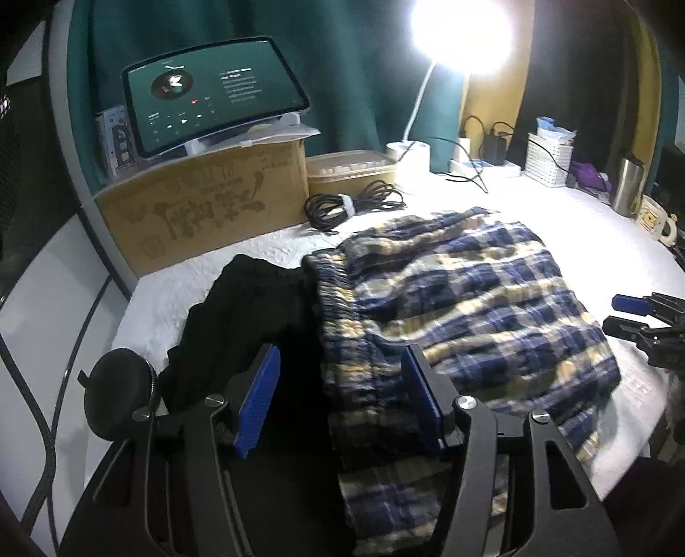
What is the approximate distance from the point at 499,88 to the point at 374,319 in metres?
0.564

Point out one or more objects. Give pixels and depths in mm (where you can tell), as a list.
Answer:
- lidded tub [351, 172]: 337 mm
- tablet [214, 112]: 231 mm
- cardboard box [206, 206]: 270 mm
- coiled black cable [355, 206]
- flask [627, 184]
- black garment [240, 326]

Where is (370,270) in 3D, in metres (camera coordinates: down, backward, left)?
(-0.009, -0.175, -0.021)

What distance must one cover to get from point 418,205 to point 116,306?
511mm

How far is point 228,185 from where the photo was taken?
26.6 centimetres

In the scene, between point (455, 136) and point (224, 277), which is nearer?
point (224, 277)

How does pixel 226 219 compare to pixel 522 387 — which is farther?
pixel 226 219

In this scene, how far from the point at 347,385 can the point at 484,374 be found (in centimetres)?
7.6

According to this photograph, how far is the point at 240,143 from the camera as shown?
22.9cm

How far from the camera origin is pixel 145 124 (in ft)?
0.635

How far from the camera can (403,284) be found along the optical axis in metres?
0.163

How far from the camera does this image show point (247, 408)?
2.91 inches

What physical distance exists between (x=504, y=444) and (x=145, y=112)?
38.9 cm

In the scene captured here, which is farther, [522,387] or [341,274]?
[341,274]

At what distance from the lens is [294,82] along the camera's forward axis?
0.907ft

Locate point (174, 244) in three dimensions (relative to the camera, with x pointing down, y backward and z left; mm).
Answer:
(-51, -283, 207)

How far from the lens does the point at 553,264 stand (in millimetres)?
178

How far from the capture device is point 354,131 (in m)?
0.385
